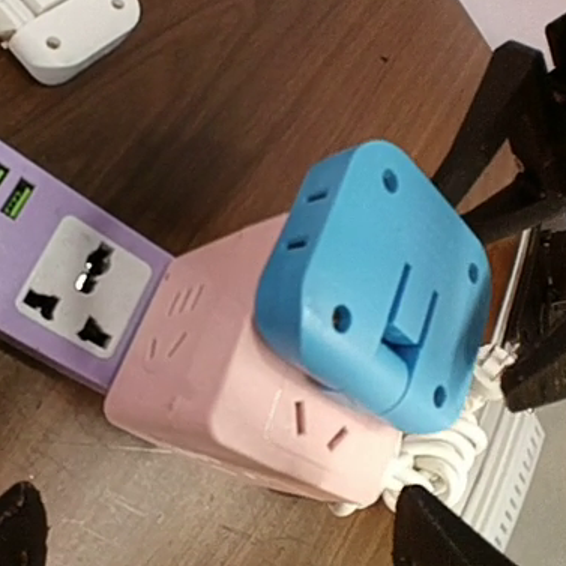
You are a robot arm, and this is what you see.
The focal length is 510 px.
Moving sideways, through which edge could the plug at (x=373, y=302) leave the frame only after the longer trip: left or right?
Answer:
Left
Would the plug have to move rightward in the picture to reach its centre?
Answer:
No
